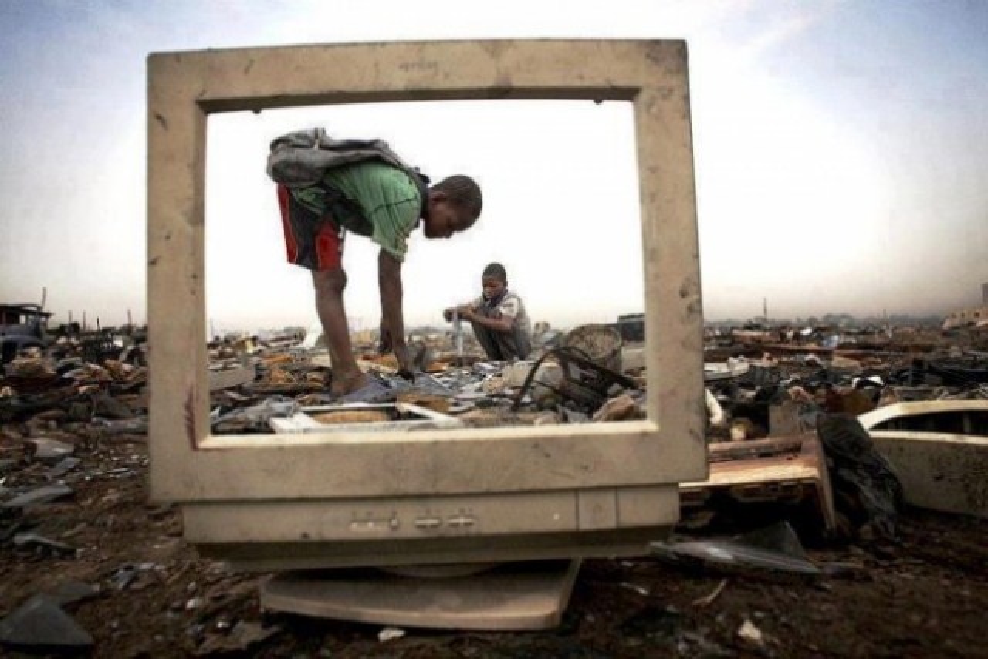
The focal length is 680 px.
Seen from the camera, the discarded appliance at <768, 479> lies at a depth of 685 mm.
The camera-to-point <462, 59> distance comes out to 486 mm.
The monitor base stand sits 525 mm from the camera.
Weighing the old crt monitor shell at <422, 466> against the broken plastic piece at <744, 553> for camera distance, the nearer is the old crt monitor shell.
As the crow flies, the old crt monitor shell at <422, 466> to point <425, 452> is 10 mm.
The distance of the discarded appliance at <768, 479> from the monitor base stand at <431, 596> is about 368 mm.
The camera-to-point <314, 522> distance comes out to 481 mm.
